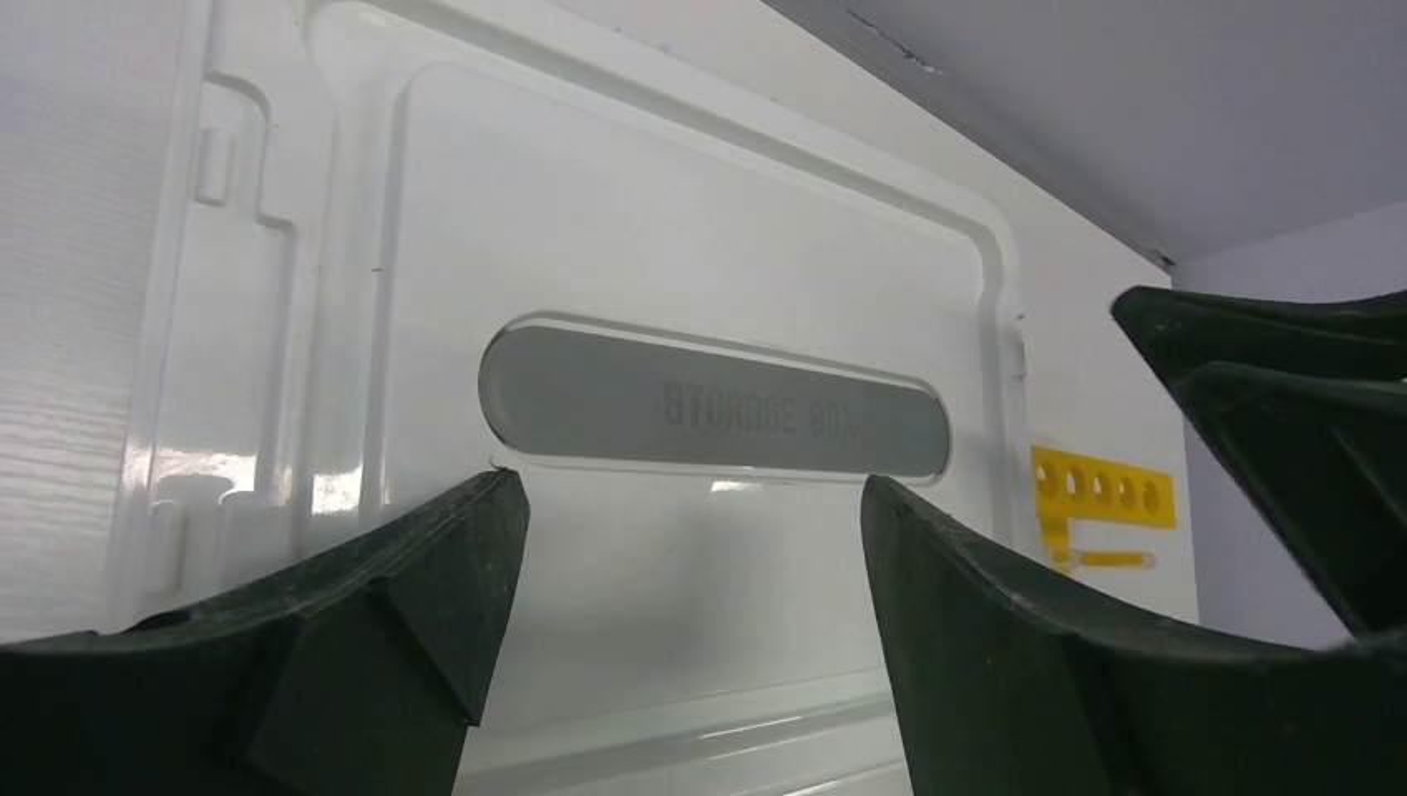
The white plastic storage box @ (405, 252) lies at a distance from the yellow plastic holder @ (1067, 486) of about 0.40 m.
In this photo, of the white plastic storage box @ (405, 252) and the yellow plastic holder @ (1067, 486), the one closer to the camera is the white plastic storage box.
